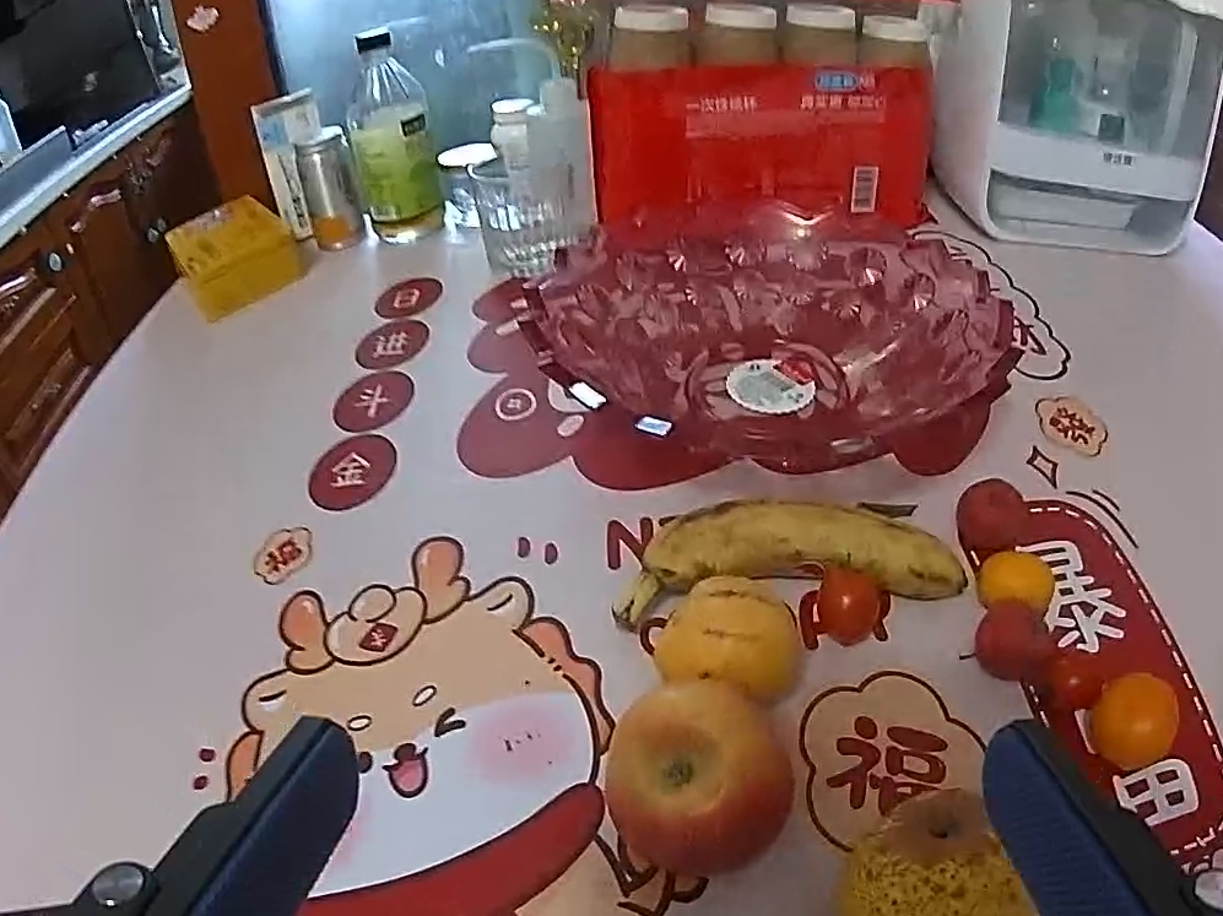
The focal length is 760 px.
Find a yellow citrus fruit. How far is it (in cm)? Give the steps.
Location: (731, 640)
Edge pixels: (665, 618), (803, 654)
Span in pixels = √((803 - 665)² + (654 - 618)²) = 143 px
Actual span ≈ 5.5 cm
Distance from the camera = focal length · actual span / span in pixels = 760 · 5.5 / 143 = 29.2 cm
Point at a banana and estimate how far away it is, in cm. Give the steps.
Location: (808, 542)
Edge pixels: (639, 569), (942, 540)
Span in pixels = √((942 - 639)² + (569 - 540)²) = 304 px
Actual span ≈ 13.8 cm
Distance from the camera = focal length · actual span / span in pixels = 760 · 13.8 / 304 = 34.5 cm
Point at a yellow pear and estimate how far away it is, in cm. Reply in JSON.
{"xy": [925, 892], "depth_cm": 19.6}
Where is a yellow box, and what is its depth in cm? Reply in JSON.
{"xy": [234, 256], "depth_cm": 55.4}
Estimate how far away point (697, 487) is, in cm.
39.8
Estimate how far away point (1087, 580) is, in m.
0.341
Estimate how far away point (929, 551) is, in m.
0.323
